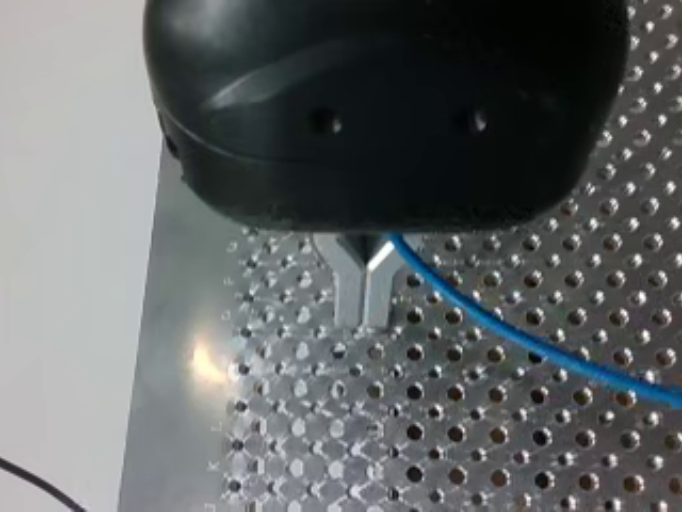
Estimate how far the point at (103, 171) lies from the point at (459, 451) in the physical scene. No need to be exact. Reply in plain English.
Answer: That's roughly 27 centimetres.
Estimate the camera's range to the point at (141, 120). No need to be exact. Reply in plain English.
Answer: Roughly 41 centimetres from the viewpoint.
How far away does the point at (103, 171) sit from the point where this was shot? No need to be exact. Reply in plain English.
Answer: The depth is 41 centimetres.
What's nearer the camera in this picture, the point at (459, 451) or the point at (99, 269)? Reply in plain English.
Answer: The point at (459, 451) is the nearer one.
Determine whether the point at (33, 84) or the point at (214, 257) is closer to the camera. Reply in plain English.
Answer: The point at (214, 257), I think.
Estimate how far from the lens the point at (651, 227) is. No need to be exact. Reply in plain English.
Answer: The depth is 35 centimetres.
